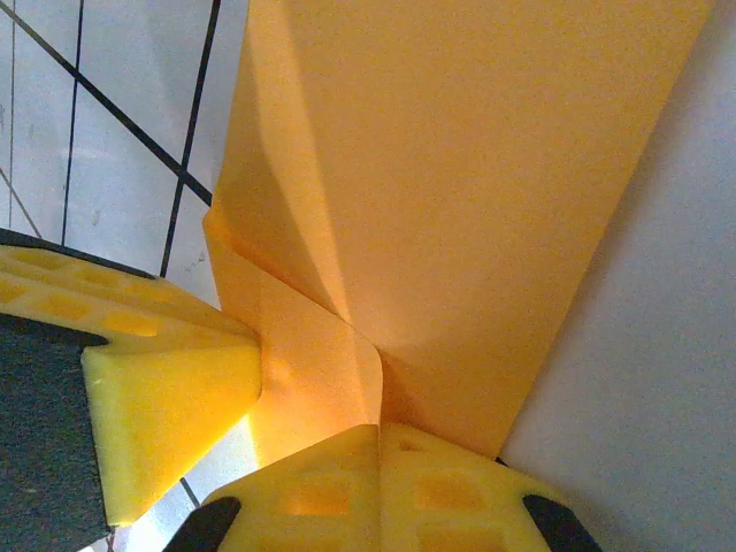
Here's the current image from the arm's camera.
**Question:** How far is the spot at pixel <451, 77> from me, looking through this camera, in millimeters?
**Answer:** 77 millimeters.

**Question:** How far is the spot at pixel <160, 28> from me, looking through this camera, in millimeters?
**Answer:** 141 millimeters.

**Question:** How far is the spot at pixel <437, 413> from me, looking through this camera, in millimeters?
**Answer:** 86 millimeters.

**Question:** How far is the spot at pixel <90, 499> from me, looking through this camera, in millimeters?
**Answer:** 77 millimeters.

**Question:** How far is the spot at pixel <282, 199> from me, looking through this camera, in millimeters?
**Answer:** 110 millimeters.

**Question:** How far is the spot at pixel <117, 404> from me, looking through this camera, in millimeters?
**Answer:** 75 millimeters.

